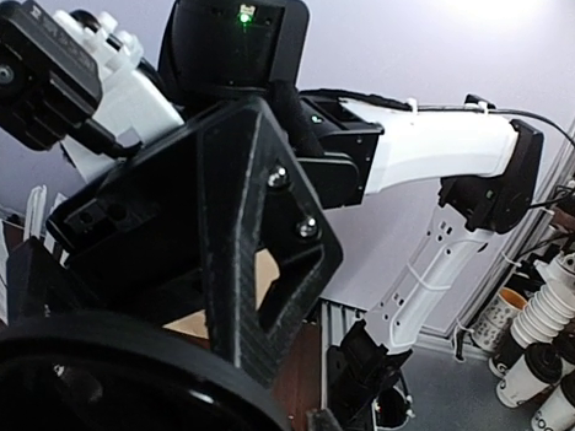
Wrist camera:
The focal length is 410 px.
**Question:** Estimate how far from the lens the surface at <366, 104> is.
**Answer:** approximately 30.2 centimeters

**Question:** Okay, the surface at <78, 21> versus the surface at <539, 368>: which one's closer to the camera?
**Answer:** the surface at <78, 21>

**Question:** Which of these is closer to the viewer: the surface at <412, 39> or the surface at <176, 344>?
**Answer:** the surface at <176, 344>

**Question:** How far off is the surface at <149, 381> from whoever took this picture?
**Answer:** approximately 6.8 centimeters

